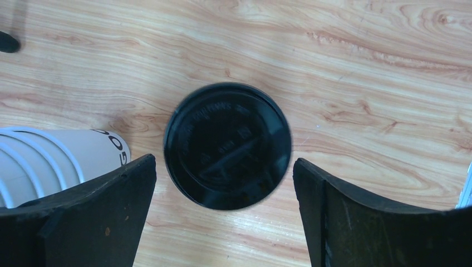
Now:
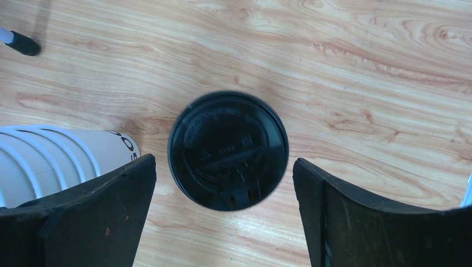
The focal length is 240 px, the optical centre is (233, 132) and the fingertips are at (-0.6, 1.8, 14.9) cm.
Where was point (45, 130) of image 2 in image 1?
[19, 132]
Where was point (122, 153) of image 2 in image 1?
[110, 153]
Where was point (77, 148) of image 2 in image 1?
[56, 150]
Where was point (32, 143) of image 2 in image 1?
[2, 146]
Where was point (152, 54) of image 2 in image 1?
[138, 48]
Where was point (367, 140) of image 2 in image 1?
[364, 132]
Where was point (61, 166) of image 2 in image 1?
[36, 170]
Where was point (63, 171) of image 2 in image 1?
[38, 175]
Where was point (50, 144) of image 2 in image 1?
[23, 147]
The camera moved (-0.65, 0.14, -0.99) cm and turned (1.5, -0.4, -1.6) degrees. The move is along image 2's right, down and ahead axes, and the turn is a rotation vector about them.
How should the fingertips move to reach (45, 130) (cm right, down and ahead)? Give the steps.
In image 1: (19, 132)
Lens distortion: small
Corrected for the turn = (19, 132) rotated by (-1.5, 0.4, 1.6) degrees = (22, 132)
Shift in x = 22 - 45 = -23 px
Pixels from centre = 22 - 233 = -211 px
Depth = (focal length * move right - pixels from centre * move ahead) / shift = (240 * (-0.65) - (-211) * (-0.99)) / (-23) = (-156 - 208.89) / (-23) = -364.89 / (-23) = 15.9 cm
Right of the camera ~ -12.7 cm
Down from the camera ~ -0.1 cm
From the fingertips = (right, down, depth) - fingertips = (-12.7, -0.1, 15.9) - (-0.6, 1.8, 14.9) = (-12.1, -1.9, 1.0) cm
Between the fingers? no
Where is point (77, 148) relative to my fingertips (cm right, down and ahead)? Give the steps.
In image 1: (56, 150)
Lens distortion: small
Corrected for the turn = (56, 150) rotated by (-1.5, 0.4, 1.6) degrees = (58, 151)
Shift in x = 58 - 77 = -19 px
Pixels from centre = 58 - 233 = -175 px
Depth = (focal length * move right - pixels from centre * move ahead) / shift = (240 * (-0.65) - (-175) * (-0.99)) / (-19) = (-156 - 173.25) / (-19) = -329.25 / (-19) = 17.3 cm
Right of the camera ~ -11.4 cm
Down from the camera ~ 1.2 cm
From the fingertips = (right, down, depth) - fingertips = (-11.4, 1.2, 17.3) - (-0.6, 1.8, 14.9) = (-10.8, -0.6, 2.4) cm
Between the fingers? no
